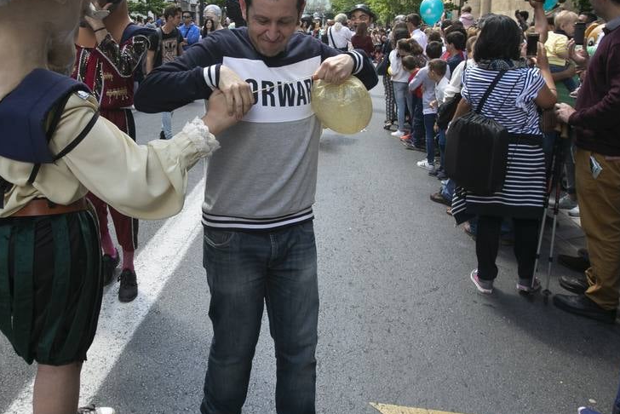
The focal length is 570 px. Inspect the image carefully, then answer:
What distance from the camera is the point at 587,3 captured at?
7191mm

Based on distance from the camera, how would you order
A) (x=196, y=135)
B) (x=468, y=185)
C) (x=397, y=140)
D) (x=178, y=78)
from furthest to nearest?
1. (x=397, y=140)
2. (x=468, y=185)
3. (x=178, y=78)
4. (x=196, y=135)

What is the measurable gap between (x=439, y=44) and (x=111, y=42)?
554 cm

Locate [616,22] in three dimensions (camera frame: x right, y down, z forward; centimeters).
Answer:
(173, -106, 339)

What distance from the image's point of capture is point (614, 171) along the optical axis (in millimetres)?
3556

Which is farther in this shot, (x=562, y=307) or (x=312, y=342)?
(x=562, y=307)

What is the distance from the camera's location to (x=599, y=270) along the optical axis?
3756 mm

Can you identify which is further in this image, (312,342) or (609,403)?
(609,403)

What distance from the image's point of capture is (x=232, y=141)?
6.42 ft

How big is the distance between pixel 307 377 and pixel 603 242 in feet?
7.71

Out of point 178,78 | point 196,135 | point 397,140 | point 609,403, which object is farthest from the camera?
point 397,140

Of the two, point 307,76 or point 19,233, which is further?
point 307,76

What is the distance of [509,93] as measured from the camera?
3748mm

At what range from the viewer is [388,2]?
31.0 meters

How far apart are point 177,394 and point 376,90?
14223 millimetres

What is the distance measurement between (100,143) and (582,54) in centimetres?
527

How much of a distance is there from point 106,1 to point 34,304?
1.63 m

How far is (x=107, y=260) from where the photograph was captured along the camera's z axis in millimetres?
3712

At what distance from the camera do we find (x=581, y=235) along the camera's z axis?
5358 millimetres

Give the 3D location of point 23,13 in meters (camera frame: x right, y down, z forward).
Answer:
(-0.77, -0.52, 1.43)

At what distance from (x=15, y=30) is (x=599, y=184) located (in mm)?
3327

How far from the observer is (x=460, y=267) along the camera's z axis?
4515mm

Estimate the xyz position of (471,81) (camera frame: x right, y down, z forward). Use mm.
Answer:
(1035, -830, 3806)
